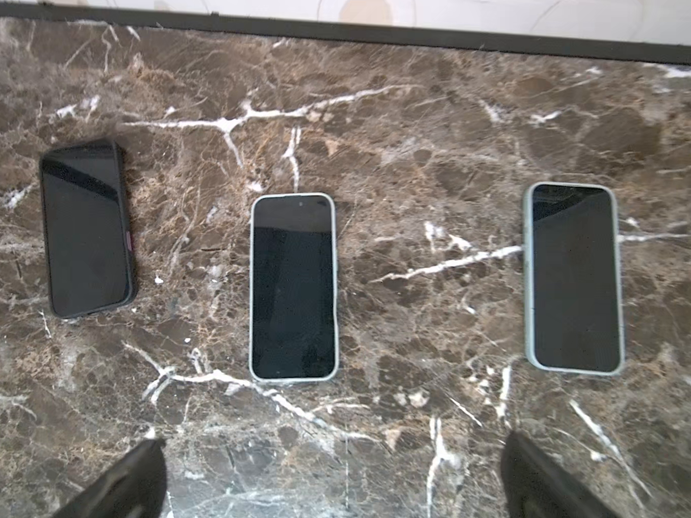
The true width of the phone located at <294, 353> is 0.07 m.
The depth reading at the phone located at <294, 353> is 0.28 m.
